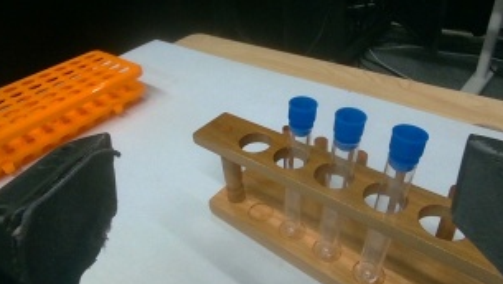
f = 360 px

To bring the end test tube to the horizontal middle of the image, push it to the left.
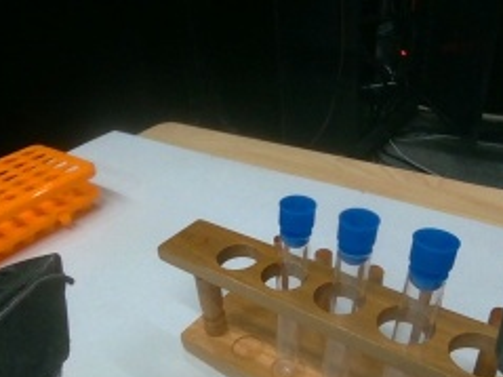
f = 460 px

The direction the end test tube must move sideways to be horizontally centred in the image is left.
